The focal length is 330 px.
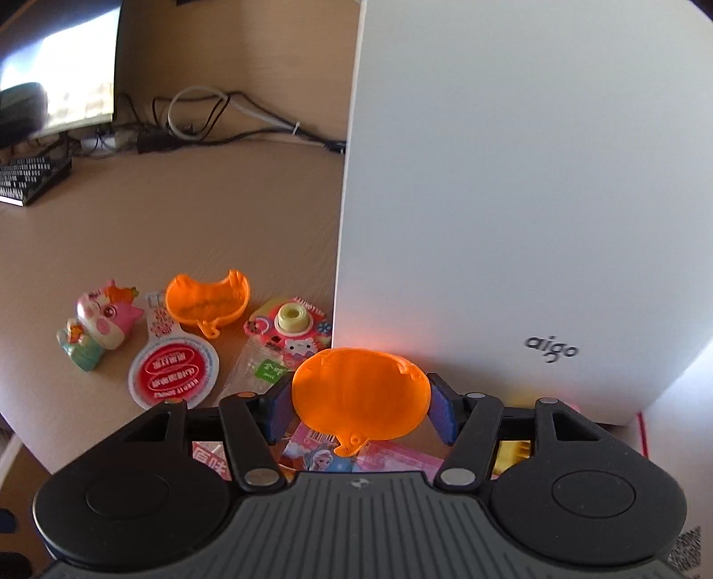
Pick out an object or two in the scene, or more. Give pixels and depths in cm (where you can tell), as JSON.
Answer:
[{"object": "pink flat pack", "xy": [321, 454], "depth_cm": 14.7}, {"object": "keyboard", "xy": [31, 181]}, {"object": "round red-labelled lid", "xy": [174, 370], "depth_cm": 17.8}, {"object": "white computer case", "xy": [535, 201], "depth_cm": 10.8}, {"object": "monitor", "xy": [58, 63]}]

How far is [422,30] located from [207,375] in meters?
0.20

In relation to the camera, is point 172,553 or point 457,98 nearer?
point 172,553

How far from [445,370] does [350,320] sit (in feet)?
0.19

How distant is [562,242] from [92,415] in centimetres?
25.6

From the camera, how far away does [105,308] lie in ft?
0.61

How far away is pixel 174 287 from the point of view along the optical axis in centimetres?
21.3

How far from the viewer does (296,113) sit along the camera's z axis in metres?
0.52

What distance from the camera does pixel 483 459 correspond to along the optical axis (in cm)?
6.1

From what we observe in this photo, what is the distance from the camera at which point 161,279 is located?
250 millimetres

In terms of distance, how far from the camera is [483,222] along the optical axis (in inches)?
4.64

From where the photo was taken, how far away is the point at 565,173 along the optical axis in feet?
0.32

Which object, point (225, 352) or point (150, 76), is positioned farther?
point (150, 76)

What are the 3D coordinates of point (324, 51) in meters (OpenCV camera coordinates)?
(-0.061, -0.385, 0.438)

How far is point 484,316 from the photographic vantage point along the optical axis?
0.479ft

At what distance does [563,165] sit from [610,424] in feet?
0.59

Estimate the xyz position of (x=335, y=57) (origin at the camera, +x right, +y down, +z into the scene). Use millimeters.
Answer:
(-43, -374, 443)

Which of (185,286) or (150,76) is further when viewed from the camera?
(150,76)
